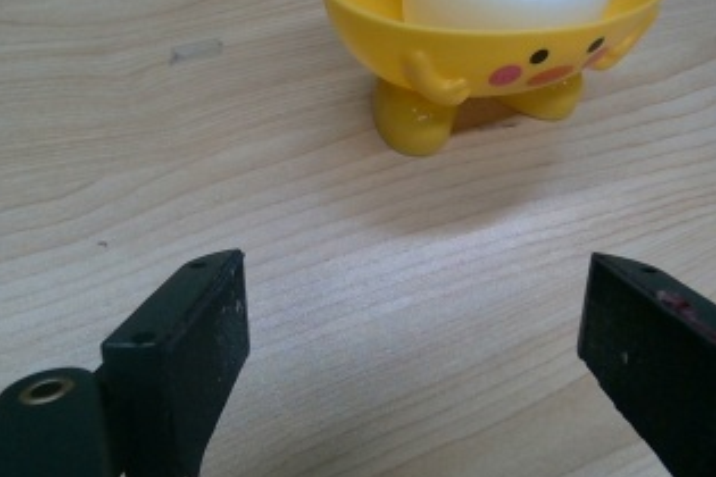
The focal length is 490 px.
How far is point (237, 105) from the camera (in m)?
0.187
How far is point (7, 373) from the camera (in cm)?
13.2
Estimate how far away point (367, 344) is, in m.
0.146
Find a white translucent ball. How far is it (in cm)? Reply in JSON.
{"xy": [458, 5], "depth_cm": 14.4}
